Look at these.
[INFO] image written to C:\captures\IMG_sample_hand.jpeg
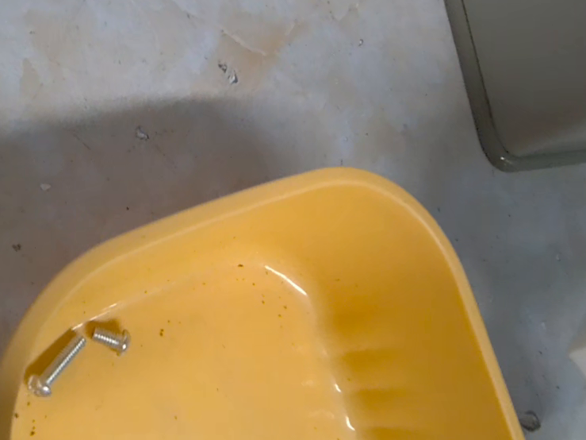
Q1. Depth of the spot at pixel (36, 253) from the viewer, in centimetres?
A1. about 17.2 cm

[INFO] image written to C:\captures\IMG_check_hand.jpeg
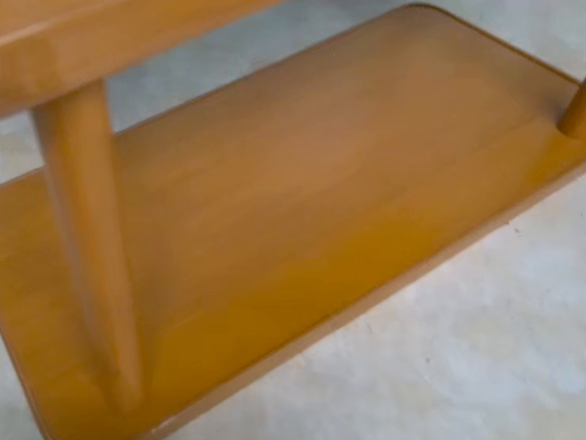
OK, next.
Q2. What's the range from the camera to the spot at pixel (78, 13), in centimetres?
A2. about 7.8 cm

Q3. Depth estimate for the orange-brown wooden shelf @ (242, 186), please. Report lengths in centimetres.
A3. about 25.3 cm

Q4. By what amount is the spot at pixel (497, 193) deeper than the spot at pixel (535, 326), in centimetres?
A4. about 3.5 cm

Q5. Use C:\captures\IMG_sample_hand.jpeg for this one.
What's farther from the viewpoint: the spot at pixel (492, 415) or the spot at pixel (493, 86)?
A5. the spot at pixel (493, 86)

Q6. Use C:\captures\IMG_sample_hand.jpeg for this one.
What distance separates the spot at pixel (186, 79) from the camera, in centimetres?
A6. about 22.7 cm

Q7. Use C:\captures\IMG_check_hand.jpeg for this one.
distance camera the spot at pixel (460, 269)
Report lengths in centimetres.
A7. about 24.0 cm

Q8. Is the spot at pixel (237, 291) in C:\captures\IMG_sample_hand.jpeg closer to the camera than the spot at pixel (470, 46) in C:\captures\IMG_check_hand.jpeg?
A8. yes

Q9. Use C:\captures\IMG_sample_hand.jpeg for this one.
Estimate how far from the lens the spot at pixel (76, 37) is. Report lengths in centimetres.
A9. about 19.9 cm

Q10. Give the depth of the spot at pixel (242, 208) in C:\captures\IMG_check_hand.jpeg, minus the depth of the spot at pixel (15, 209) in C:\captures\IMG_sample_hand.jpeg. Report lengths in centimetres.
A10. 7.4 cm

